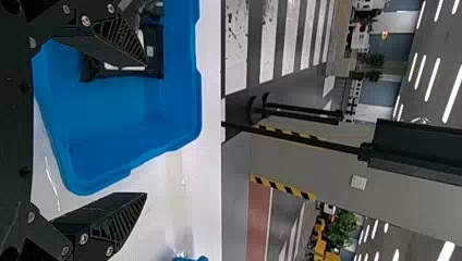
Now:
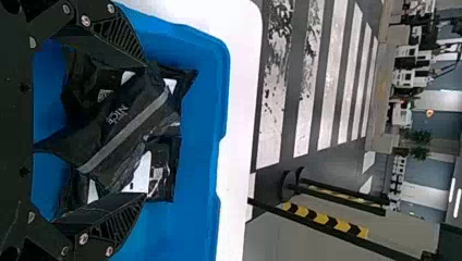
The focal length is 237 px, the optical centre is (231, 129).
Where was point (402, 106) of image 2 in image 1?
[361, 29]
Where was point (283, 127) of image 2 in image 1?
[248, 54]
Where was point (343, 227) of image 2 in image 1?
[305, 136]
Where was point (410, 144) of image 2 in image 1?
[365, 67]
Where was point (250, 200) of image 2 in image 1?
[223, 123]
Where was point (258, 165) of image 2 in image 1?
[227, 91]
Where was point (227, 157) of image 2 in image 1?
[200, 51]
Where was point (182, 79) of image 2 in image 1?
out of view
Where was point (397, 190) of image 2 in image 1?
[352, 112]
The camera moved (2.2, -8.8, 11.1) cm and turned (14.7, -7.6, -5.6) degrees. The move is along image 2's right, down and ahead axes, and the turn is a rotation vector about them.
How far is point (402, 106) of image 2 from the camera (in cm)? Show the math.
Match in image 1: (361, 29)
Lens distortion: small
Corrected for the turn = (361, 29) rotated by (-14.7, 7.6, 5.6) degrees = (401, 104)
Shift in y = 104 − 106 = -2 px, too small to triangulate
Estimated depth ≈ 783.3 cm
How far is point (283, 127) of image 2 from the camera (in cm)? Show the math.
Match in image 1: (248, 54)
Lens distortion: small
Corrected for the turn = (248, 54) rotated by (-14.7, 7.6, 5.6) degrees = (283, 120)
Shift in y = 120 − 127 = -7 px, too small to triangulate
Estimated depth ≈ 226.8 cm
